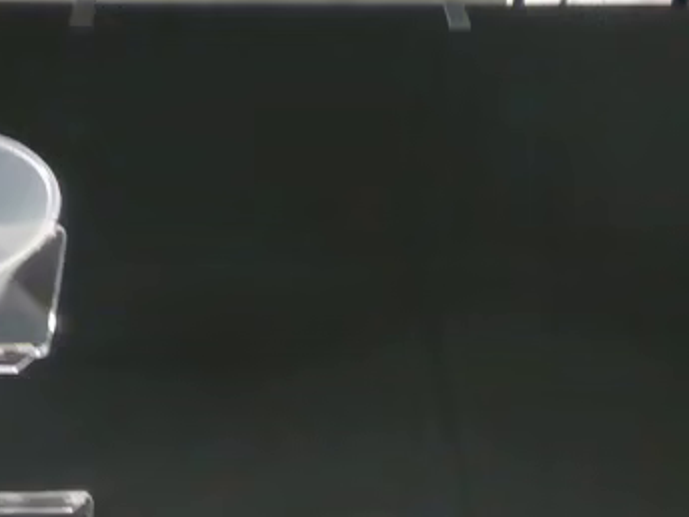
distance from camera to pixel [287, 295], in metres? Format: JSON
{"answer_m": 0.737}
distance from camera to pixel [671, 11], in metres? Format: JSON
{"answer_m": 1.055}
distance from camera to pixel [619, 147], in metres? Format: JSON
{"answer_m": 0.887}
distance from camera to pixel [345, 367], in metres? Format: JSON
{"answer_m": 0.693}
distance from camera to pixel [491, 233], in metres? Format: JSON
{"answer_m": 0.800}
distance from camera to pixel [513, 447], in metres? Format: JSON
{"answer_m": 0.656}
